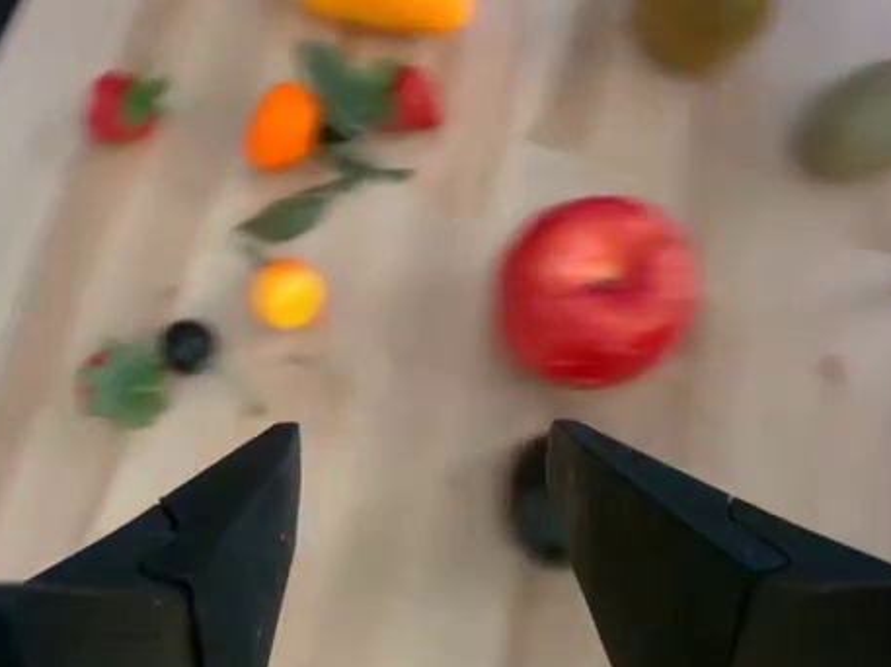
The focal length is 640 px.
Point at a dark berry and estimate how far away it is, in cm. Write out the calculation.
Position in the image: (190, 344)
Opposite edges: (162, 347), (215, 347)
Span in the image = 215 - 162 = 53 px
Real span ≈ 2.2 cm
Distance = focal length * real span / span in the image = 640 * 2.2 / 53 = 26.6 cm
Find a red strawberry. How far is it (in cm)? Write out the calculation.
Position in the image: (123, 108)
Opposite edges: (119, 143), (131, 76)
Span in the image = sqrt((131 - 119)^2 + (143 - 76)^2) = 68 px
Real span ≈ 3.2 cm
Distance = focal length * real span / span in the image = 640 * 3.2 / 68 = 30.1 cm
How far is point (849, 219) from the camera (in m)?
0.313
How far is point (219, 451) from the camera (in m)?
0.279
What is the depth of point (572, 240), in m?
0.233
